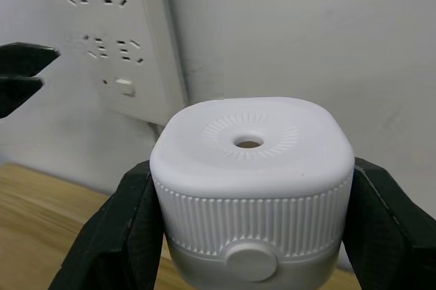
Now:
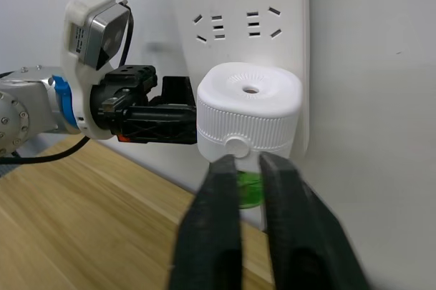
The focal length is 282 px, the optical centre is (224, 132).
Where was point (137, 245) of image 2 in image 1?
hidden
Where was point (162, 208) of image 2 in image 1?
hidden
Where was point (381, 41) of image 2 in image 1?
out of view
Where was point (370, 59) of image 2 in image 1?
[257, 2]
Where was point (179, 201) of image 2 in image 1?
hidden
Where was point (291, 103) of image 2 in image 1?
moved
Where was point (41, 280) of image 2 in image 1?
out of view
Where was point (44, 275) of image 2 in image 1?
out of view
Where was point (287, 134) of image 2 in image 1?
moved
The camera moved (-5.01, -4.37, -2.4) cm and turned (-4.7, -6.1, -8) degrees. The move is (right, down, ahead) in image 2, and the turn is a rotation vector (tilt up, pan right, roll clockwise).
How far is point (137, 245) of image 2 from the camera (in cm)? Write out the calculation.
In image 1: hidden, so can't triangulate
Estimated depth ≈ 37.2 cm
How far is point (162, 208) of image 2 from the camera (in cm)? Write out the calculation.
In image 1: hidden, so can't triangulate
Estimated depth ≈ 41.9 cm
